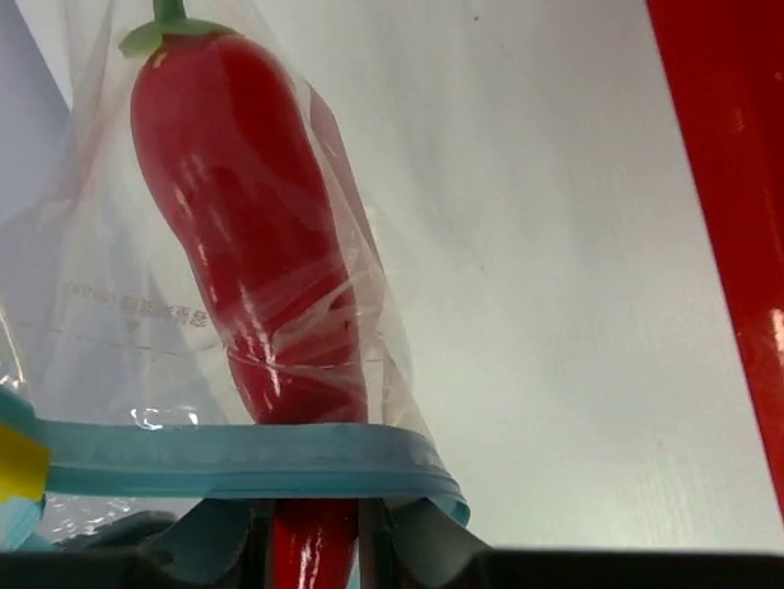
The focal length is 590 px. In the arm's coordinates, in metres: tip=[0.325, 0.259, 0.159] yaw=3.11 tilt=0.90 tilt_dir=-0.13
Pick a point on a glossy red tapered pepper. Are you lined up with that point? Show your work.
Glossy red tapered pepper: pixel (230, 170)
Spot straight below the gripper: (645, 238)
Offset right in the picture: about -0.019 m
Offset up in the picture: about 0.067 m
Picture right, in the arm's axes = (cos(yaw), sin(yaw)) = (cos(3.11), sin(3.11)) = (-1.000, 0.032)
Picture up, in the arm's axes = (-sin(yaw), cos(yaw)) = (-0.032, -1.000)
Move = offset right * picture right + offset up * picture up = -0.019 * (-1.000, 0.032) + 0.067 * (-0.032, -1.000) = (0.017, -0.068) m
New position = tip + move = (0.325, 0.259) + (0.017, -0.068) = (0.342, 0.191) m
Length of the move = sqrt(0.017^2 + (-0.068)^2) = 0.070 m
Lined up (within 0.02 m)? 0.070 >= 0.02, so no
